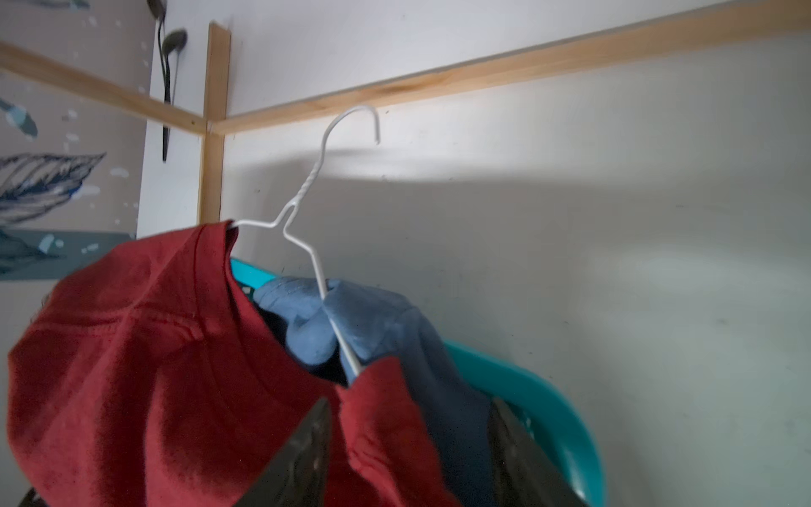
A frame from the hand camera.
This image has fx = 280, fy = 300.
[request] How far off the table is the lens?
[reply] around 221 mm
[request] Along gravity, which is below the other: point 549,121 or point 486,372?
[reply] point 549,121
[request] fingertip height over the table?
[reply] around 137 mm
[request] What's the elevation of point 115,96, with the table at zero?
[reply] around 110 mm
